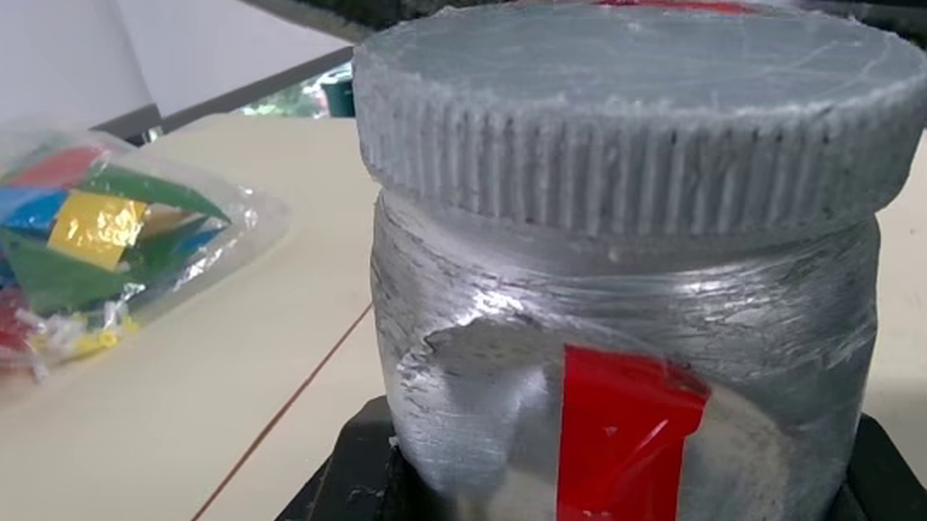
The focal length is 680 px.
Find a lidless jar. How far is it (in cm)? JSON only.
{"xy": [626, 240], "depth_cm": 5.1}
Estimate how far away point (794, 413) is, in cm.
5.9
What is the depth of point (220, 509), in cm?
26.3
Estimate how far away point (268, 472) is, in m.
0.279
